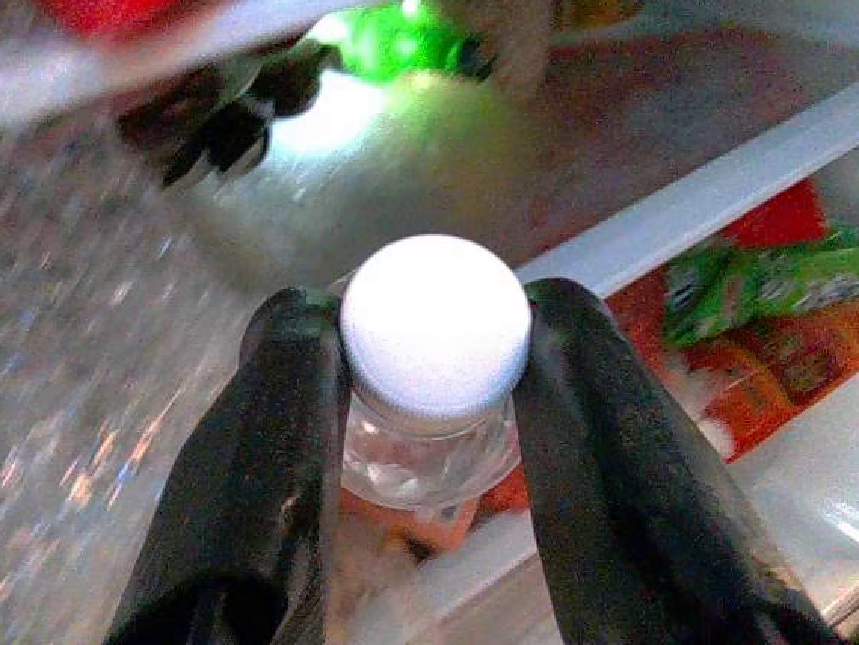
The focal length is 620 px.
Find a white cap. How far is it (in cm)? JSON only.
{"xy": [434, 328], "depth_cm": 9.0}
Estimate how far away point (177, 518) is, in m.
0.060
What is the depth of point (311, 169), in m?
0.412
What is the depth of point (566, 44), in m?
0.495
